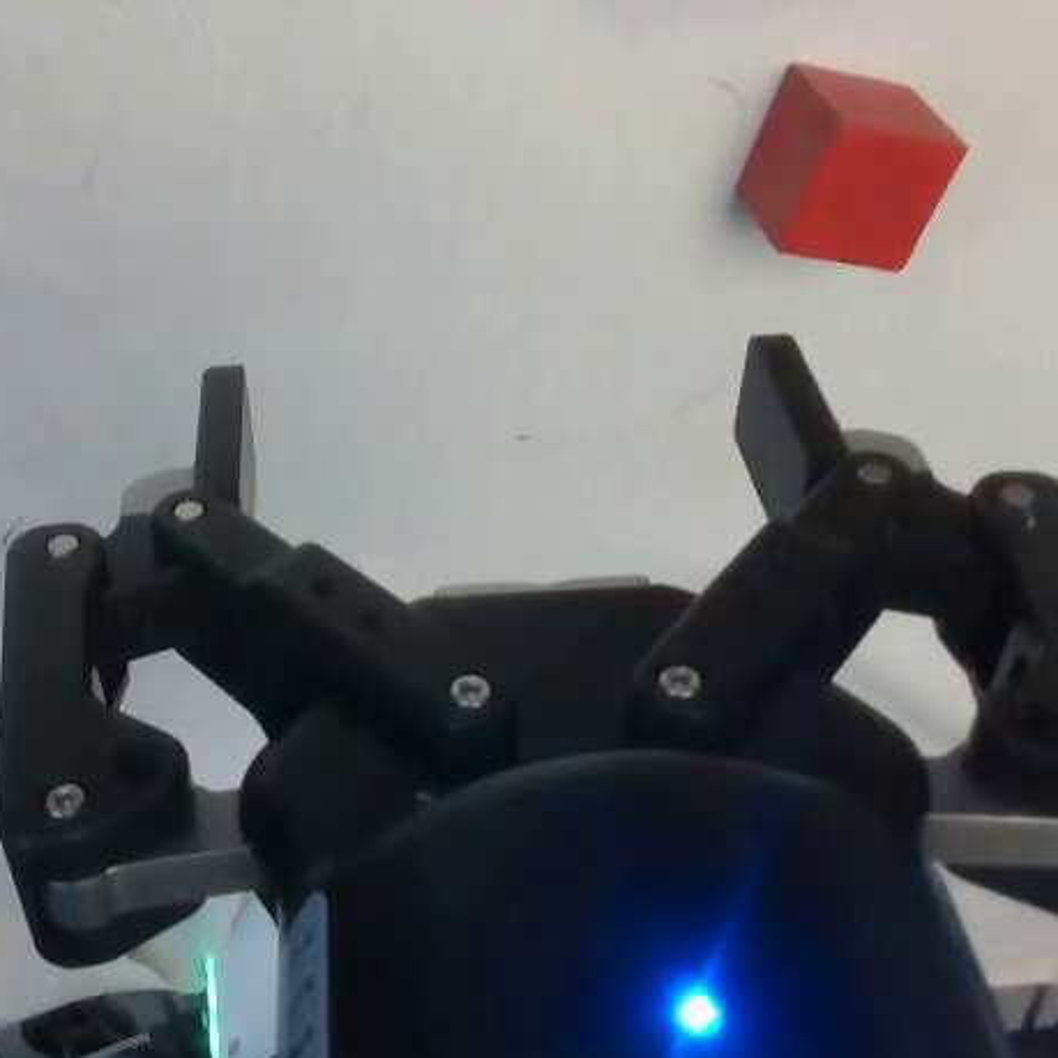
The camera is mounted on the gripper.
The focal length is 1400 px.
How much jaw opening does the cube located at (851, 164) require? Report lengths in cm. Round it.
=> Roughly 7 centimeters
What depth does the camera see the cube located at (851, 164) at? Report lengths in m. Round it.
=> Roughly 0.47 meters
